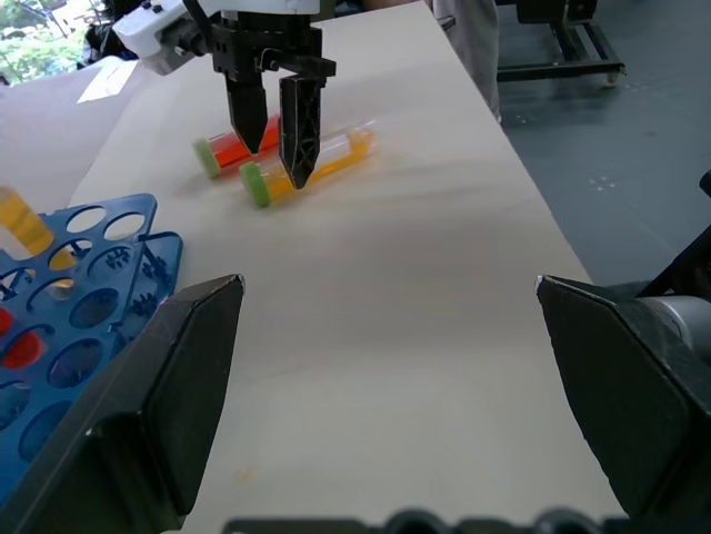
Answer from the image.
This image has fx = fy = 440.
the point at (690, 352) distance to camera:
6.6 cm.
the point at (446, 81) camera distance:
44.8 cm.
3D dist the point at (446, 81) to the point at (702, 366):
43.9 cm.
